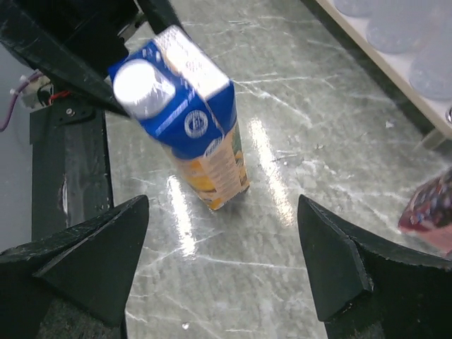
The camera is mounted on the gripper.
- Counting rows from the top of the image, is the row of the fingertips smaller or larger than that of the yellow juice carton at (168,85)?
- Larger.
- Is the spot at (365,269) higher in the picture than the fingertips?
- No.
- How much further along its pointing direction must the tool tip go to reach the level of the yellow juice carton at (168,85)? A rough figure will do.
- About 3 in.
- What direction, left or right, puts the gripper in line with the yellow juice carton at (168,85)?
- Left.
